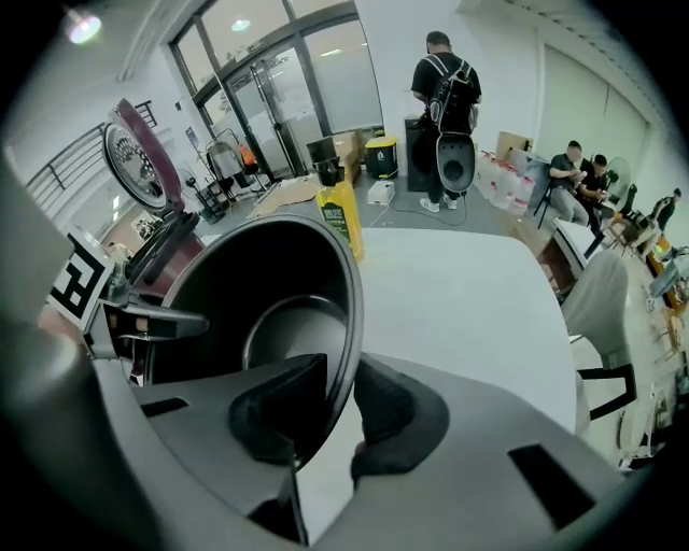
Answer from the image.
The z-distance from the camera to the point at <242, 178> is 3.018 m.
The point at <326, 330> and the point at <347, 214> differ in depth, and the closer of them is the point at <326, 330>.
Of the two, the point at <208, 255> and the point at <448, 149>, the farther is the point at <448, 149>.
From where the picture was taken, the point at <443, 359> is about 0.172 m away.
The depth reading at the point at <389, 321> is 0.222 m.
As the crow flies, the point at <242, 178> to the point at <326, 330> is 4.208 m.
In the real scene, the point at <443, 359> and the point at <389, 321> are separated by 0.089 m, point to point.
